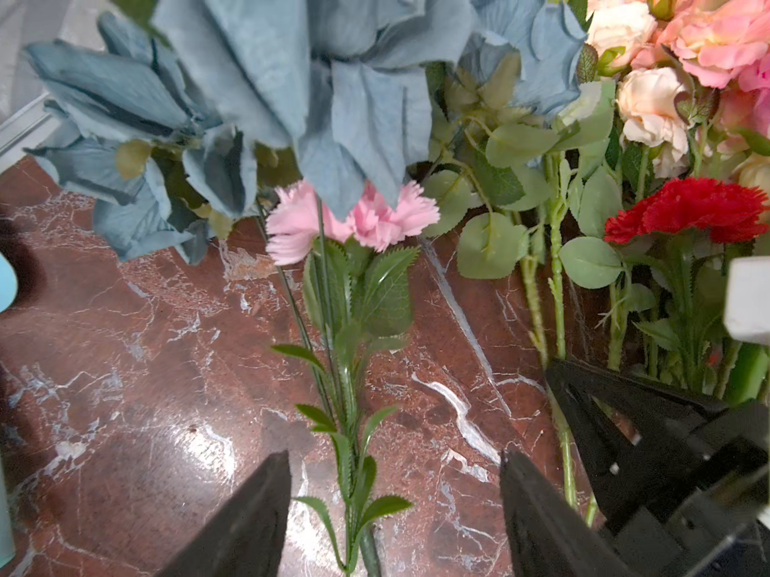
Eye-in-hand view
If the image were mistakenly rotated a full 360 degrees, which side of centre would the red flower at 691,204 land on, right or left?
(A) left
(B) right
(B) right

To push the red flower at 691,204 out of the shot without it ever being centred, should the camera turn left or right?
(A) left
(B) right
(A) left

